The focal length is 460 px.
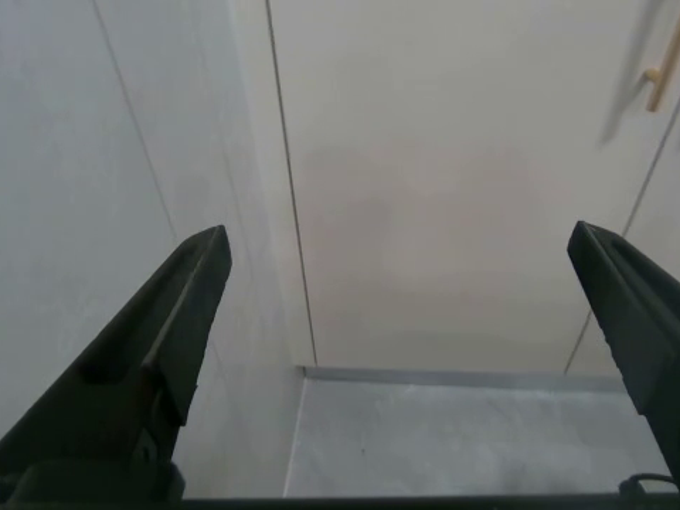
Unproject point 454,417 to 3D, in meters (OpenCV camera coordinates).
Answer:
(0.193, 0.274, 0.763)

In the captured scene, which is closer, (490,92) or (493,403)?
(490,92)

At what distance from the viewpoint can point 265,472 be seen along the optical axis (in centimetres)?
59.1

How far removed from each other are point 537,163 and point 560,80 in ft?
0.29

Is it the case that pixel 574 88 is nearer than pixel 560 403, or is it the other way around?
pixel 574 88

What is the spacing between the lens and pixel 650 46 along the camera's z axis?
15.54 inches

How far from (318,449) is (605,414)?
0.49 metres

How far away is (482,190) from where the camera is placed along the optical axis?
0.50 meters

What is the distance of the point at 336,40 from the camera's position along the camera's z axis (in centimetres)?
40.7

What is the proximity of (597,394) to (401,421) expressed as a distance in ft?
1.15

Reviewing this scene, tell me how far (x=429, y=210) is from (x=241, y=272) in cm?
22.2

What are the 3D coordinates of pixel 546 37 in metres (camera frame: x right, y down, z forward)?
(0.183, -0.193, 0.396)

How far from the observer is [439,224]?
53.8 cm

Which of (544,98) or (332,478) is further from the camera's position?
(332,478)

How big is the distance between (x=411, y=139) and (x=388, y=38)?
0.10m

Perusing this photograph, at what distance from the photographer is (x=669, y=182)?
47.6 cm

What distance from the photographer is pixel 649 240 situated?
1.722 feet

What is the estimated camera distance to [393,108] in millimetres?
448

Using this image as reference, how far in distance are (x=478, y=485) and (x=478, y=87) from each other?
23.03 inches

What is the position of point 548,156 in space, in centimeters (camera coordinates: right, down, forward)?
(22.1, -10.4, 47.2)

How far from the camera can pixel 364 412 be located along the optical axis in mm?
772
